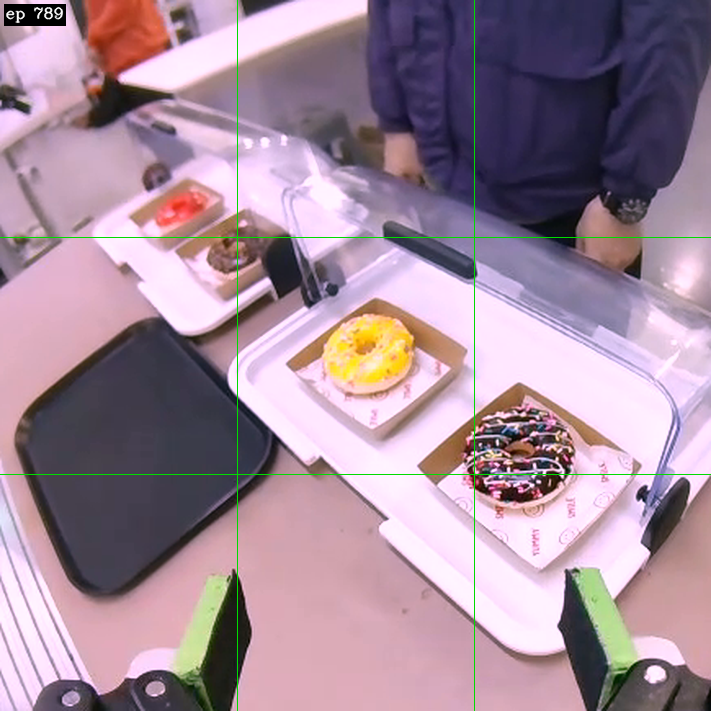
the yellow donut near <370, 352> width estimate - 9.5cm.
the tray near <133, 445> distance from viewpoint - 59.3cm.
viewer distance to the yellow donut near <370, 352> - 58.9cm.
